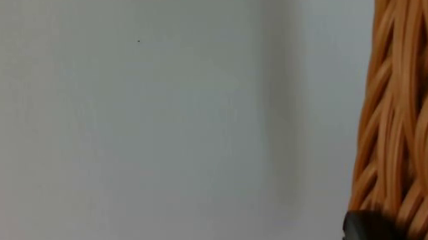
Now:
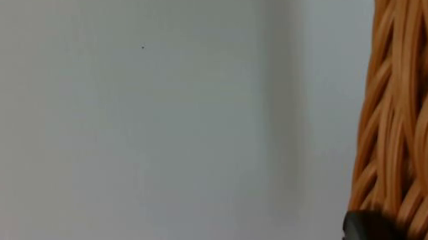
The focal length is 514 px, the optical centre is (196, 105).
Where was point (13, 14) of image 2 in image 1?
[7, 10]
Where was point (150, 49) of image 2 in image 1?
[145, 44]
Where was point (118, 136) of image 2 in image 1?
[114, 132]
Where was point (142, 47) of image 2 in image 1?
[138, 42]
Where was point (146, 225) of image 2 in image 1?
[144, 220]
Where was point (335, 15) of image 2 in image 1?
[332, 8]
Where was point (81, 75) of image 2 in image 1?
[76, 71]
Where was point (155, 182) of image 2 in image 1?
[153, 178]
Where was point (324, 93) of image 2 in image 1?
[322, 86]
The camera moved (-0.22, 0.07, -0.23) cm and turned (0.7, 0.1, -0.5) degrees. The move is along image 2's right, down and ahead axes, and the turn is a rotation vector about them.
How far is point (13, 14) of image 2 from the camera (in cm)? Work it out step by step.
In image 1: (7, 10)
Lens distortion: small
With the camera's turn undone = (7, 10) rotated by (-0.7, -0.1, 0.5) degrees = (7, 15)
Parallax in x = 7 − 13 = -6 px, too small to triangulate
Estimated depth ≈ 25.4 cm
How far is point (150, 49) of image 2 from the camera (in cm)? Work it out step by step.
In image 1: (145, 44)
Lens distortion: small
With the camera's turn undone = (145, 44) rotated by (-0.7, -0.1, 0.5) degrees = (145, 50)
Parallax in x = 145 − 150 = -5 px, too small to triangulate
Estimated depth ≈ 28.4 cm
